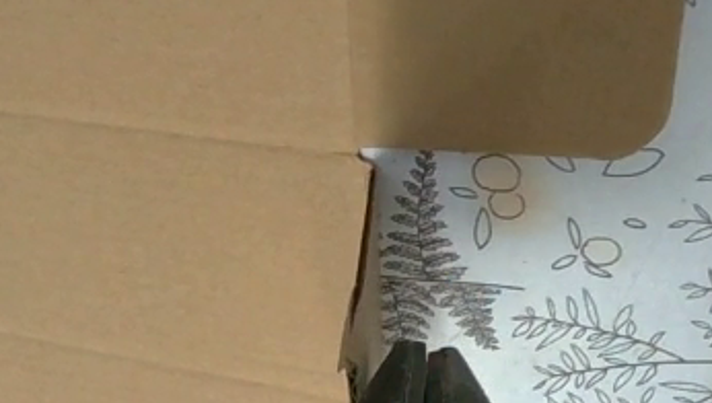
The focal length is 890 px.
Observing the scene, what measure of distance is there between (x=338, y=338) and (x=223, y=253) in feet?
0.099

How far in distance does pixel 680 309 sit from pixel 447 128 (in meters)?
0.055

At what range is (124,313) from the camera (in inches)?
8.24

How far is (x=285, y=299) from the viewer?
19.1 centimetres

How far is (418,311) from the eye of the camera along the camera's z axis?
182mm

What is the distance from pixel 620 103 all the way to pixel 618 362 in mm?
55

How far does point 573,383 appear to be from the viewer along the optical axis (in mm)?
177

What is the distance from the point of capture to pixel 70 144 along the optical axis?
193mm

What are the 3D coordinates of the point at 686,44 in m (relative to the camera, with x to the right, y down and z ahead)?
(0.053, -0.025, 0.140)

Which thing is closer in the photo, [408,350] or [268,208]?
[408,350]

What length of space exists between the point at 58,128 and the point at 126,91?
21mm

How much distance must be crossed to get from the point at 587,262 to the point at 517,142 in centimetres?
2.8

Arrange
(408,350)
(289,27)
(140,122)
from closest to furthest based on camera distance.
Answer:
1. (408,350)
2. (289,27)
3. (140,122)

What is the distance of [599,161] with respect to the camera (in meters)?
0.154

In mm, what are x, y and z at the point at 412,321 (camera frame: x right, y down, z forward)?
(12, 25, 184)

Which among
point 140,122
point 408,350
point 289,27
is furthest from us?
point 140,122

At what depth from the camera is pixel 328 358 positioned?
194mm

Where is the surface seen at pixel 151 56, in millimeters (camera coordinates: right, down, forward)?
(-39, -28, 176)

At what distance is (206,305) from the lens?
19.9 cm

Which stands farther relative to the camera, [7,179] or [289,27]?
[7,179]

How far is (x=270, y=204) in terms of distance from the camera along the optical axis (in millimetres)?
181

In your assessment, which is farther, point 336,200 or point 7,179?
point 7,179
